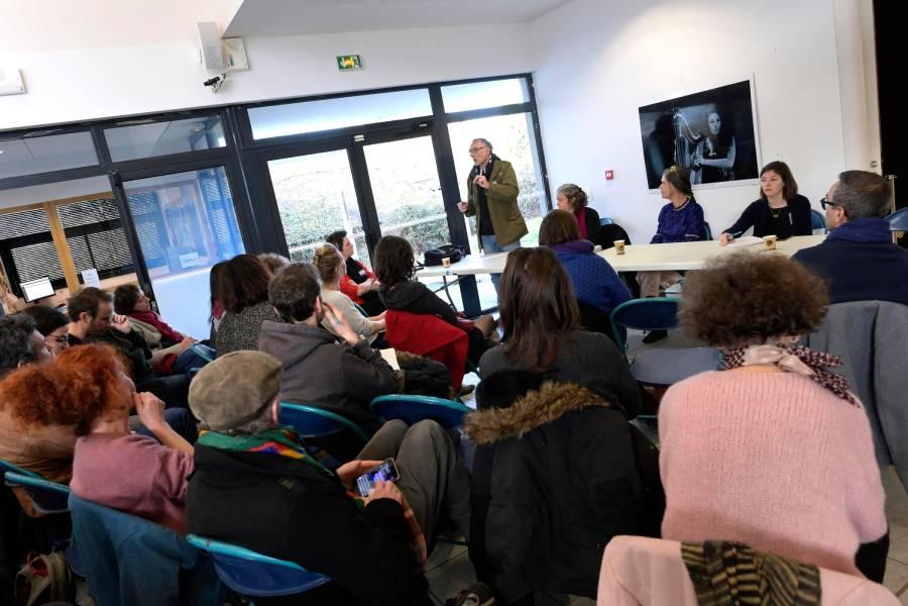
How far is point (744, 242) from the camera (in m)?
3.297
